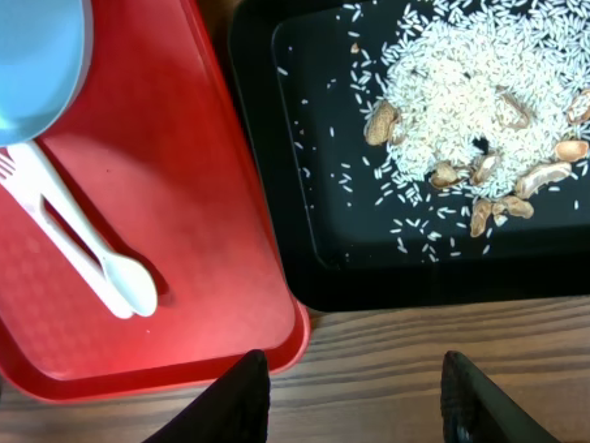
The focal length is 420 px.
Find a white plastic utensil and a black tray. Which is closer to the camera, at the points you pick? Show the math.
White plastic utensil: pixel (125, 272), depth ≈ 31.5 cm
Black tray: pixel (556, 257), depth ≈ 26.7 cm
Depths: 26.7 < 31.5
Closer to the camera: black tray
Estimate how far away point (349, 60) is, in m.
0.25
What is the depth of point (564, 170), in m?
0.25
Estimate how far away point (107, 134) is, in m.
0.29
